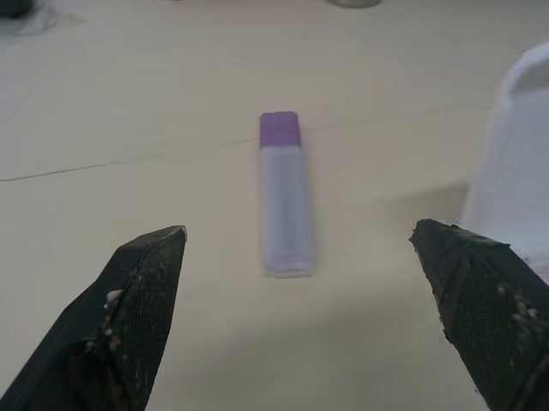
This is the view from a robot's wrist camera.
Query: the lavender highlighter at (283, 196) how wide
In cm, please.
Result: 2.9 cm
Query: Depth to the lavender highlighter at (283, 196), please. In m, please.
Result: 0.193 m from the camera.
